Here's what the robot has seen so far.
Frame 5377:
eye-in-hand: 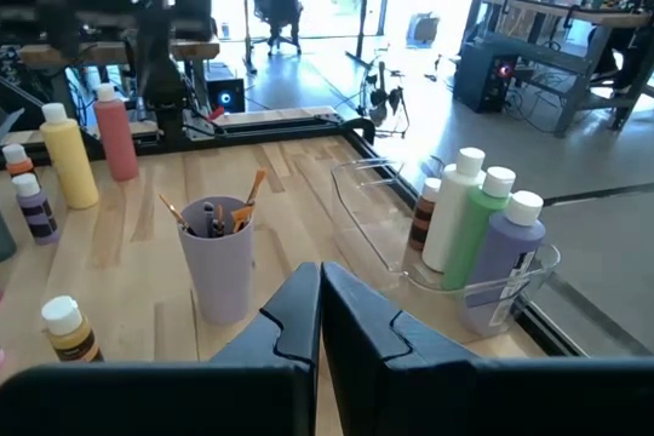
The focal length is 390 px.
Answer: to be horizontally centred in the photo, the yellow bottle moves right.
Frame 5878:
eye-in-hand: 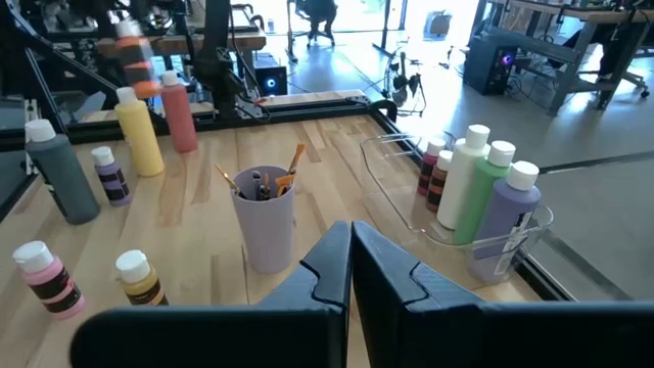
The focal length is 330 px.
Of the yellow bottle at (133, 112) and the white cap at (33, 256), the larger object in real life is the yellow bottle.
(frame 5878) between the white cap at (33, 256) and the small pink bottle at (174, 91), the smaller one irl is the white cap.
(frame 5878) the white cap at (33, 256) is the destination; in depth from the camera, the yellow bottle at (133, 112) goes closer
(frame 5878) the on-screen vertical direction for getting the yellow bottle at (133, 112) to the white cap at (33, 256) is down
